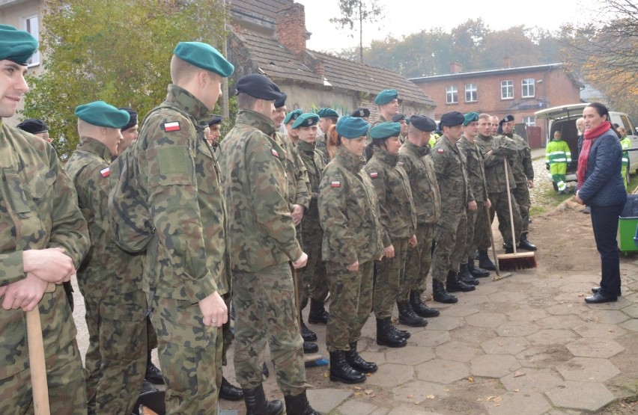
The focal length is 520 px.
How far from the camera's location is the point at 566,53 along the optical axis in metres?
23.7

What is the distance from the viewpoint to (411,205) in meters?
5.20

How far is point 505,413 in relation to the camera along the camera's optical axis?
3.50 metres

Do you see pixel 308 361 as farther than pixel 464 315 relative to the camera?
No

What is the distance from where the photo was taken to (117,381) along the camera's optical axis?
318 centimetres

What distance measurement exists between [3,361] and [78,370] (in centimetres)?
32

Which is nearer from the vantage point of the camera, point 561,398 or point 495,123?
point 561,398

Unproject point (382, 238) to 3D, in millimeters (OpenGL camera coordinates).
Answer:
(557, -277, -4598)

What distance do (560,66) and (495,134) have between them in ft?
103

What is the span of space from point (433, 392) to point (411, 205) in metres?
1.91

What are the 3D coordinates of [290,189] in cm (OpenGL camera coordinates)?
(-25, 16, -464)

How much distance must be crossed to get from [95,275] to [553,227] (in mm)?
8921

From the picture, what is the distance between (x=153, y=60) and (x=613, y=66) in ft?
49.8

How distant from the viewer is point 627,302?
18.3 ft

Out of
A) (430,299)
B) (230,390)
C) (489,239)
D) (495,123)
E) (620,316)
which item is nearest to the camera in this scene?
(230,390)

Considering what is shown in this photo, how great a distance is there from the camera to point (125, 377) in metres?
3.21

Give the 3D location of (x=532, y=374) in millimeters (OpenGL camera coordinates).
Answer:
(1661, -1303, -4055)

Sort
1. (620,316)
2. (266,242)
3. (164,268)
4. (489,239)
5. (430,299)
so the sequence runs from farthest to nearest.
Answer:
1. (489,239)
2. (430,299)
3. (620,316)
4. (266,242)
5. (164,268)

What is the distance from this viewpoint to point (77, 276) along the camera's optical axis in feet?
11.1

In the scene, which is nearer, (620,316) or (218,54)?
(218,54)

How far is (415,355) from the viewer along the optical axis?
470 centimetres

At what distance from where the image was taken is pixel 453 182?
6605mm

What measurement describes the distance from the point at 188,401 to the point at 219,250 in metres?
0.72
